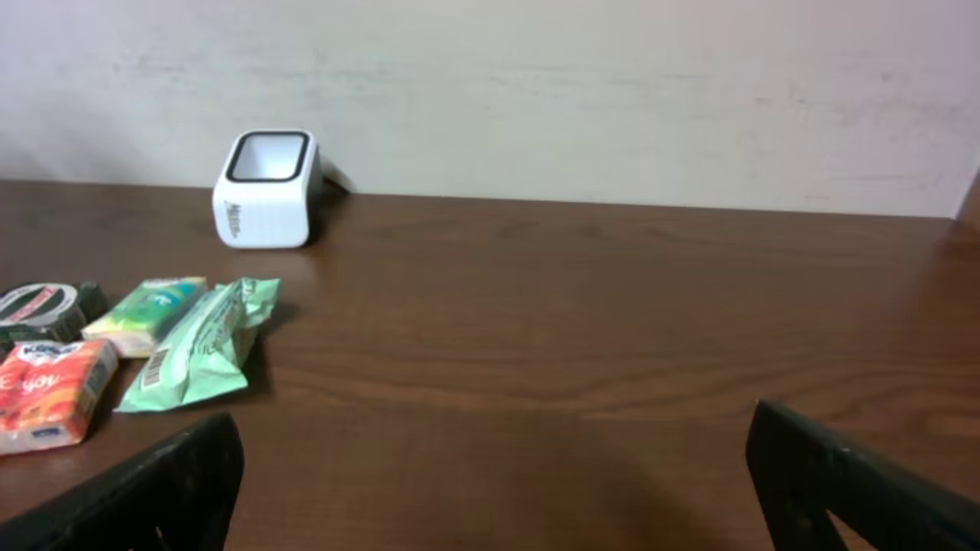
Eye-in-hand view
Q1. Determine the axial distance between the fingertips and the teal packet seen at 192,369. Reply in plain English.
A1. The forward offset of the teal packet seen at 192,369 from the gripper's fingertips along the gripper's axis is 0.174 m.

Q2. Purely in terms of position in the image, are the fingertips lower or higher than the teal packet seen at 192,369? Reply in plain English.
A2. The fingertips are lower in the image.

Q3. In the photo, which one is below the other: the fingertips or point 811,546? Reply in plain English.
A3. Point 811,546 appears below the fingertips in the photo.

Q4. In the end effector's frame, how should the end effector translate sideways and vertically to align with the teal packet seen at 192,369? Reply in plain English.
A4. The alignment correction needed for the teal packet seen at 192,369 in the tool frame is 0.178 m left and 0.105 m down.

